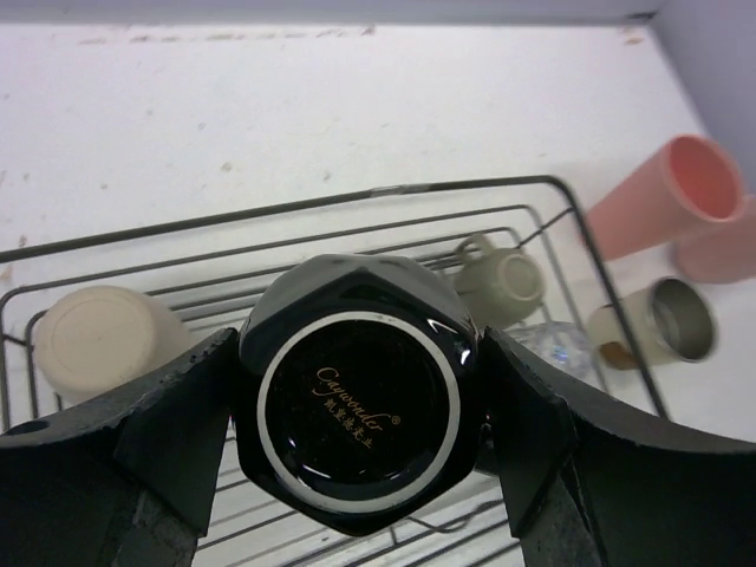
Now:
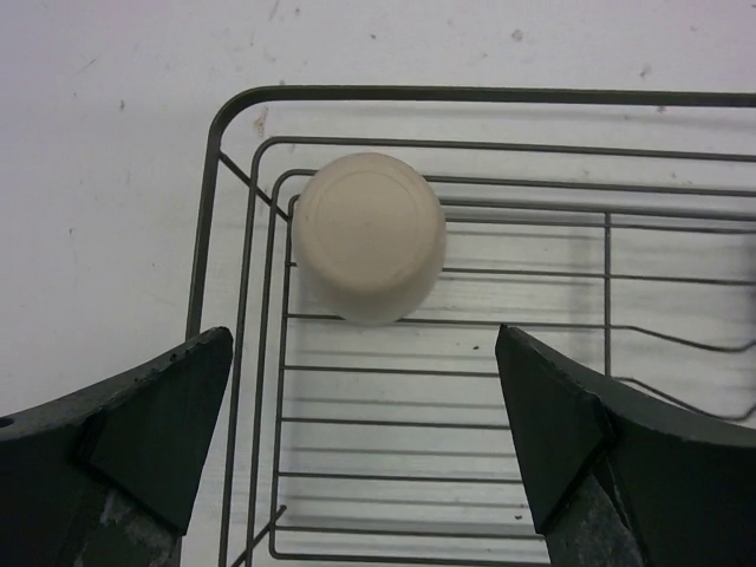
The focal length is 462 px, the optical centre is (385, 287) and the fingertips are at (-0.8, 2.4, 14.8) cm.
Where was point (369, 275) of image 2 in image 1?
[108, 376]
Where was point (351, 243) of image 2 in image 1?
[88, 356]
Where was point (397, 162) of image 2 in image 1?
[113, 288]
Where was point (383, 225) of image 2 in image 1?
[112, 336]
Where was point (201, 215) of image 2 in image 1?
out of view
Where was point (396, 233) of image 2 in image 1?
[123, 340]
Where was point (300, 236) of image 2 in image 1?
[42, 362]
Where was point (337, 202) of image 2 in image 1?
[69, 329]
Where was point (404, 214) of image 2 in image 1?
[127, 325]
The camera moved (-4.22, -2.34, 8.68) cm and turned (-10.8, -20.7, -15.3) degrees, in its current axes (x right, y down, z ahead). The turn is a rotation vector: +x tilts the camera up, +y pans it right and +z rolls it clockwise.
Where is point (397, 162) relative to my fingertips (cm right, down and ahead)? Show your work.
Same point in image 1: (113, 288)
Lens distortion: small
Corrected for the turn = (113, 288) rotated by (10.8, 20.7, 15.3) degrees = (319, 161)
Shift in x = 319 - 397 = -78 px
Pixels from centre = 319 - 385 = -66 px
Depth = (focal length × move right - pixels from centre × move ahead) / shift = (462 × (-4.22) - (-66) × 8.68) / (-78) = (-1949.64 - (-572.88)) / (-78) = -1376.76 / (-78) = 17.7 cm
Right of the camera = (x - centre x) × depth / focal length = (397 - 385) × 17.7 / 462 = 0.5 cm
Down from the camera = (y - centre y) × depth / focal length = (162 - 287) × 17.7 / 462 = -4.8 cm
Offset = (right, down, depth) - fingertips = (0.5, -4.8, 17.7) - (-0.8, 2.4, 14.8) = (1.3, -7.2, 2.9) cm
Between the fingers? no
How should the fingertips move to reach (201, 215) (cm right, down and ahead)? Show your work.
Same point in image 1: out of view, so can't triangulate
Estimated depth ≈ 18.5 cm
Right of the camera = (x - centre x) × depth / focal length = (201 - 385) × 18.5 / 462 = -7.4 cm
Down from the camera = (y - centre y) × depth / focal length = (215 - 287) × 18.5 / 462 = -2.9 cm
Offset = (right, down, depth) - fingertips = (-7.4, -2.9, 18.5) - (-0.8, 2.4, 14.8) = (-6.6, -5.3, 3.7) cm
Between the fingers? no
